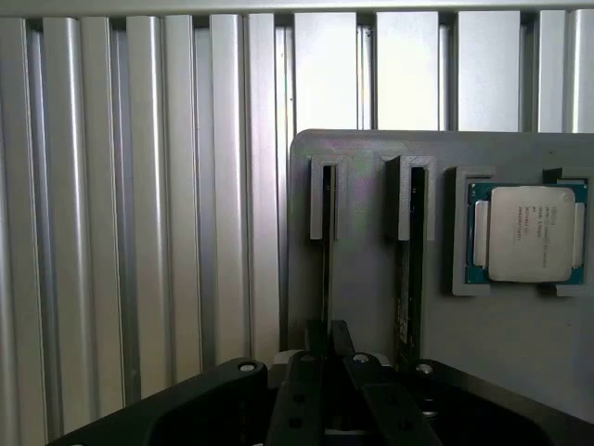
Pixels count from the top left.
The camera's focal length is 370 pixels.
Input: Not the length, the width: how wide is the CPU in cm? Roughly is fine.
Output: ~5 cm
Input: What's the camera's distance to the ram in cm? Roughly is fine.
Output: ~16 cm
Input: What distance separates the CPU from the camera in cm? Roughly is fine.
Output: ~16 cm
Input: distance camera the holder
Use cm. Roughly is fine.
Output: ~17 cm
